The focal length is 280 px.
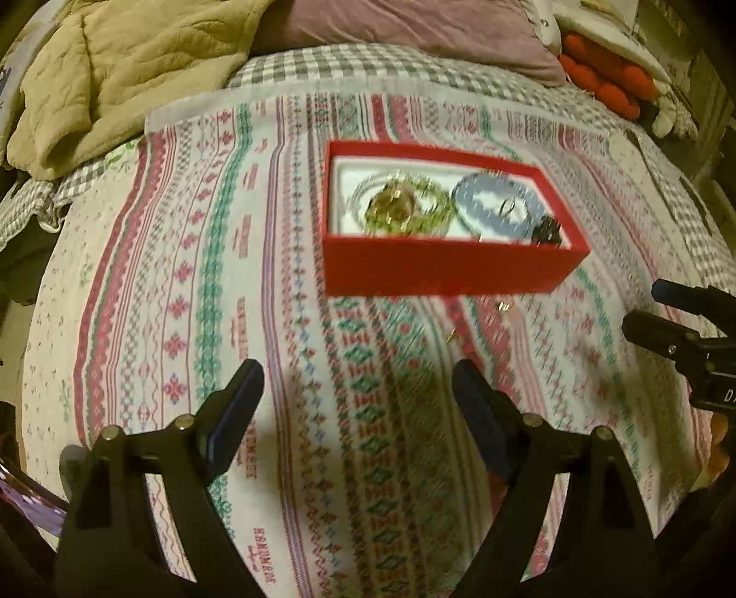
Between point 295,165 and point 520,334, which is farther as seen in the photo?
point 295,165

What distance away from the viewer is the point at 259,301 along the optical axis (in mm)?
168

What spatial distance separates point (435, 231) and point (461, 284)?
37 millimetres

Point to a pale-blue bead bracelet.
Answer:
(499,209)

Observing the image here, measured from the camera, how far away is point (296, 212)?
0.207 metres

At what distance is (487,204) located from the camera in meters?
0.184

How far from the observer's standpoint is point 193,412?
0.134 m

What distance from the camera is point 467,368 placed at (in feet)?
0.331

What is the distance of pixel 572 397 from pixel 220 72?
1.717ft

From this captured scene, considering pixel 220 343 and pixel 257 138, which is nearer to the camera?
pixel 220 343

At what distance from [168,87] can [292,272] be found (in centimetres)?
38.2

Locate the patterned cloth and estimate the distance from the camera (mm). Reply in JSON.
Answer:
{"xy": [276, 322], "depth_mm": 163}

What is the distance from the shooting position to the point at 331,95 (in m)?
0.274

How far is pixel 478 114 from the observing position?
295 millimetres

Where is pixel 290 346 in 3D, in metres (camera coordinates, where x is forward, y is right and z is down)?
(0.157, -0.038, 0.032)

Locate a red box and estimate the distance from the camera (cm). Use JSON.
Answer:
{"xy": [442, 272], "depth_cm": 15.6}

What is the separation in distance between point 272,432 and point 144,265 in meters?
0.179

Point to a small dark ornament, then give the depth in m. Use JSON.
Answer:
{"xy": [548, 230], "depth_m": 0.158}

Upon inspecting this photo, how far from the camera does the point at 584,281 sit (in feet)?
0.633

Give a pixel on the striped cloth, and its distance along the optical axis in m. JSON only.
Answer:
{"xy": [193, 258], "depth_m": 0.181}

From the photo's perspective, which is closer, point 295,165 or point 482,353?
point 482,353

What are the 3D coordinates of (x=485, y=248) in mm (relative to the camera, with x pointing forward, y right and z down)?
(138, 69, -22)
